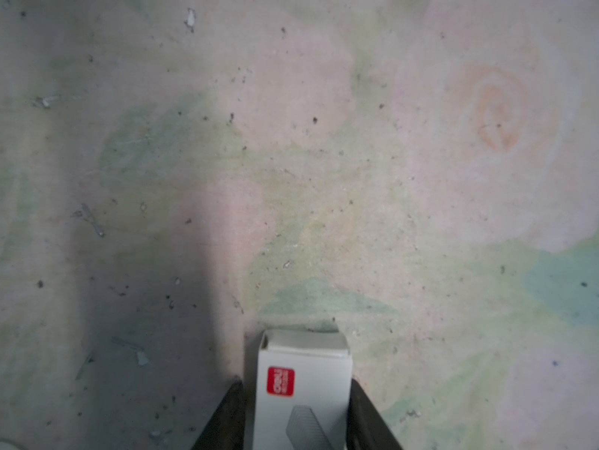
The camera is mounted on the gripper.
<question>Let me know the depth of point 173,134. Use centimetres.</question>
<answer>8.8 centimetres.</answer>
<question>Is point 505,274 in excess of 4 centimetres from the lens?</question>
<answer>Yes.</answer>
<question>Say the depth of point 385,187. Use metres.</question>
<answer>0.091 metres.</answer>
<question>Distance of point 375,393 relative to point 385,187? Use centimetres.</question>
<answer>7.2 centimetres.</answer>
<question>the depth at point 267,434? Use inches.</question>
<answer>3.0 inches.</answer>
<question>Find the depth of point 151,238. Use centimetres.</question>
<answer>8.9 centimetres.</answer>
